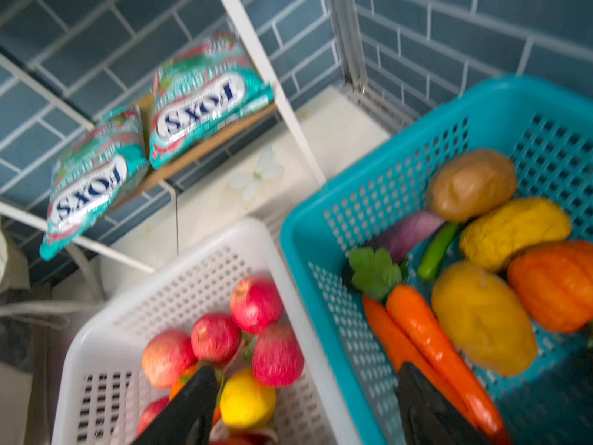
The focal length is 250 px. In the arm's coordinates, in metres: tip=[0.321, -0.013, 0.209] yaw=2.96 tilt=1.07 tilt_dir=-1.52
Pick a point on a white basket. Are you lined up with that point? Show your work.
White basket: at (107, 393)
Going straight down, the gripper lands at: (353, 385)
Offset right in the image ≈ -0.286 m
Offset up in the image ≈ 0.000 m
Image right, in the arm's axes = (cos(yaw), sin(yaw)) = (cos(2.96), sin(2.96)) = (-0.984, 0.181)
Image up, in the arm's axes = (-sin(yaw), cos(yaw)) = (-0.181, -0.984)
Move = offset right × image right + offset up × image up = -0.286 × (-0.984, 0.181) + 0.000 × (-0.181, -0.984) = (0.281, -0.052) m
Target = tip + move = (0.321, -0.013) + (0.281, -0.052) = (0.602, -0.065) m
Distance to move = √(0.281² + (-0.052)²) = 0.286 m
Lined up (within 0.02 m)? 0.286 ≥ 0.02, so no
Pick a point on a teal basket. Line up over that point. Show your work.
Teal basket: at (579, 152)
Going straight down, the gripper lands at: (353, 385)
Offset right in the image ≈ 0.197 m
Offset up in the image ≈ 0.150 m
Image right, in the arm's axes = (cos(yaw), sin(yaw)) = (cos(2.96), sin(2.96)) = (-0.984, 0.181)
Image up, in the arm's axes = (-sin(yaw), cos(yaw)) = (-0.181, -0.984)
Move = offset right × image right + offset up × image up = 0.197 × (-0.984, 0.181) + 0.150 × (-0.181, -0.984) = (-0.221, -0.112) m
Target = tip + move = (0.321, -0.013) + (-0.221, -0.112) = (0.100, -0.125) m
Distance to move = √((-0.221)² + (-0.112)²) = 0.248 m
Lined up to begin with (within 0.02 m)? 0.248 ≥ 0.02, so no
